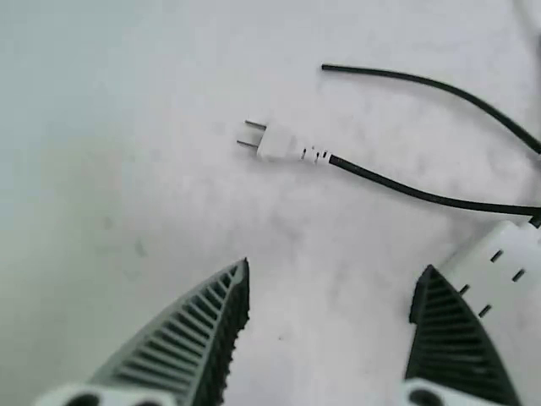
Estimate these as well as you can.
Q: what is distance of pixel (89, 41) to the camera
A: 22.4 centimeters.
Q: Between pixel (89, 41) and pixel (378, 337), how far is it?
A: 22.3 centimeters.
Q: Is it the case that pixel (442, 368) lies farther from the camera than pixel (236, 257)?
A: No.
